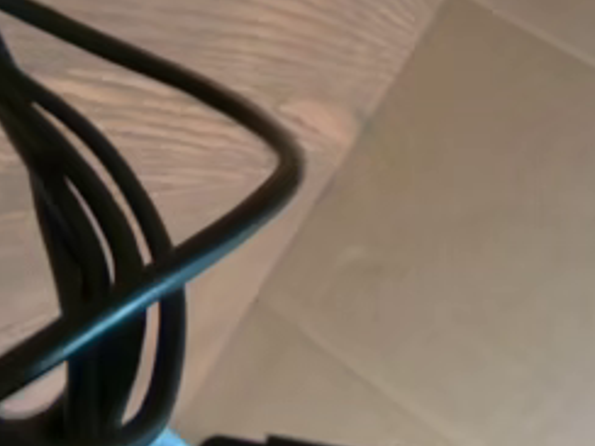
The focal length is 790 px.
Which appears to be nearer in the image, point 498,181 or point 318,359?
point 498,181

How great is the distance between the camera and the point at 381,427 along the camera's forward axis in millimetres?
885

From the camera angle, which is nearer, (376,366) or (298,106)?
(298,106)

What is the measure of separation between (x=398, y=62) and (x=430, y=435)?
0.392m

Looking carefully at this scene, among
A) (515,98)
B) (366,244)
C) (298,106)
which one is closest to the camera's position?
(298,106)

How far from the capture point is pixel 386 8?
69.2 cm

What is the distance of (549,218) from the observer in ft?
2.654

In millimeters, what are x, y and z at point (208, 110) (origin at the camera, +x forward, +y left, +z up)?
(507, 57, 70)

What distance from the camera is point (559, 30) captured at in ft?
2.613

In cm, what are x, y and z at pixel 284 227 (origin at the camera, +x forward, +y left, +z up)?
(84.3, 1.6, -0.6)

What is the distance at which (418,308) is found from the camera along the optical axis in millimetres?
860

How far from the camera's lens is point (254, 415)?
3.075 ft

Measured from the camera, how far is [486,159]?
826 millimetres

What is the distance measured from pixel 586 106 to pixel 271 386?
44.1 centimetres

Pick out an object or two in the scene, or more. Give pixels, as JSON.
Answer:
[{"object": "cables", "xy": [108, 269]}]

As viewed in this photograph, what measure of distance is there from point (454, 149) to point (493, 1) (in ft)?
0.472

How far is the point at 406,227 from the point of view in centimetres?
85.9

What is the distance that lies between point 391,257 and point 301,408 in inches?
8.15
